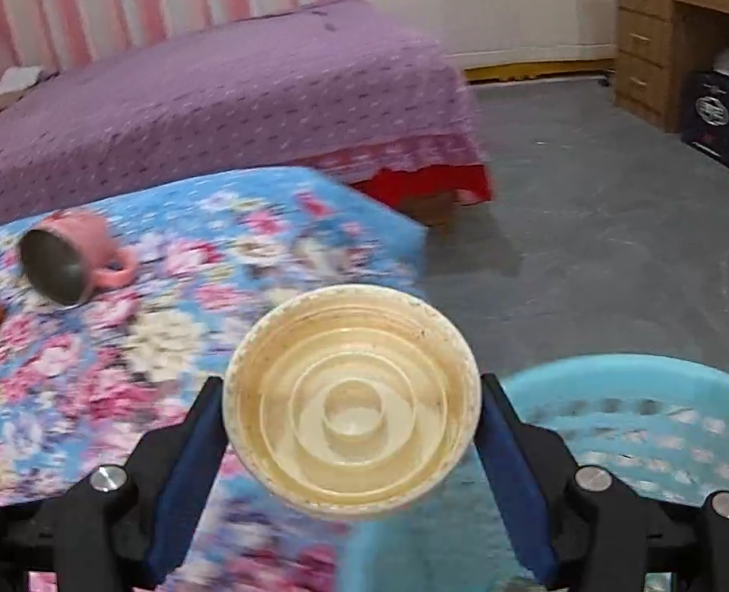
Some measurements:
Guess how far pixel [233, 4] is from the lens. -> 243.6 cm.
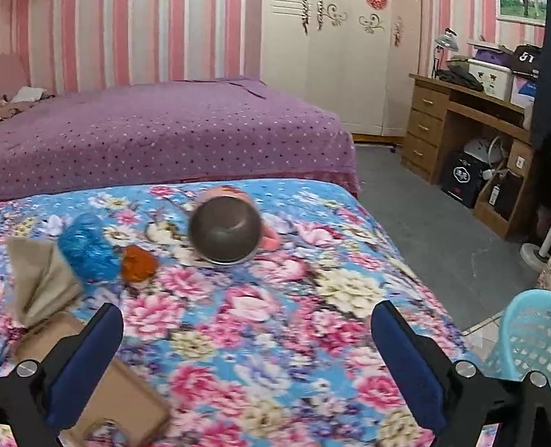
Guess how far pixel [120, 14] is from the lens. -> 200.1 cm.
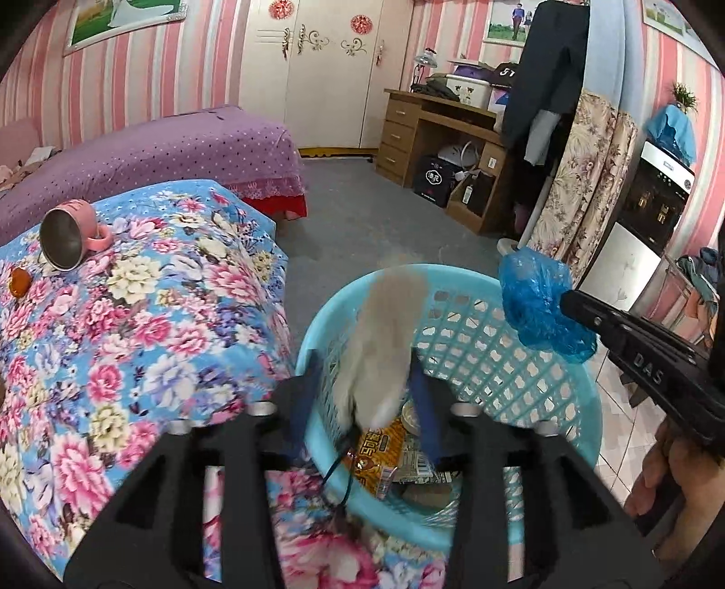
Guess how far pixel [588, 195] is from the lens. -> 77.8 cm.
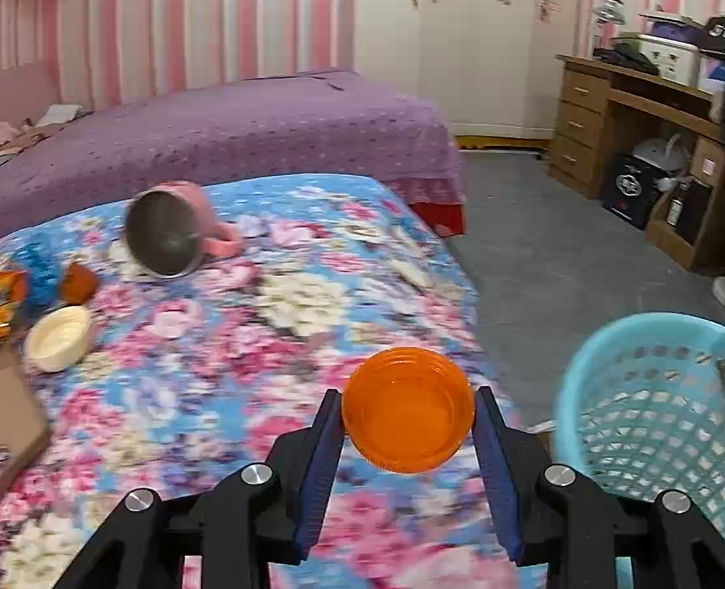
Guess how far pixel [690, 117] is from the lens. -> 106.1 cm.
